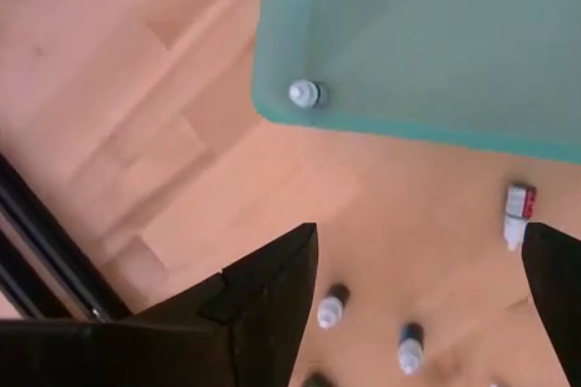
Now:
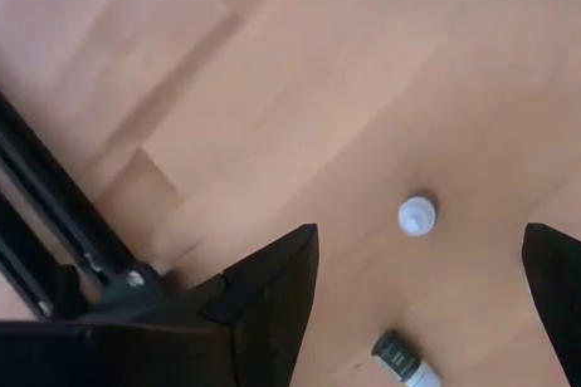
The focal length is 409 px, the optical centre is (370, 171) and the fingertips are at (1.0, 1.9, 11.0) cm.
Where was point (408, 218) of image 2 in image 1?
[323, 314]
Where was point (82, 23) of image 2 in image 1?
[95, 138]
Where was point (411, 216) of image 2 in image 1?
[325, 313]
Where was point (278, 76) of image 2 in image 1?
[242, 197]
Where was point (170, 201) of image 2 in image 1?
[159, 273]
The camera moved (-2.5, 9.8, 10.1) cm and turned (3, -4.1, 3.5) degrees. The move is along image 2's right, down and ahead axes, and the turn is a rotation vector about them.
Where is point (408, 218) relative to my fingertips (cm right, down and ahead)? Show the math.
In image 1: (323, 314)
Lens distortion: small
Without the rotation = (323, 314) rotated by (-3, 4.1, -3.5) degrees = (361, 339)
Parallax in y = 339 - 218 = 121 px
Pixels from centre = 339 - 171 = 168 px
Depth = (focal length · move down - pixels from centre · move ahead) / parallax = (409 · 9.8 - 168 · 10.1) / 121 = (4008.2 - 1696.8) / 121 = 2311.4 / 121 = 19.1 cm
Right of the camera = (x - centre x) · depth / focal length = (408 - 370) · 19.1 / 409 = 1.8 cm
Down from the camera = (y - centre y) · depth / focal length = (218 - 171) · 19.1 / 409 = 2.2 cm
Offset = (right, down, depth) - fingertips = (1.8, 2.2, 19.1) - (1.0, 1.9, 11.0) = (0.8, 0.3, 8.1) cm
Would closing now pinch that exact spot? no
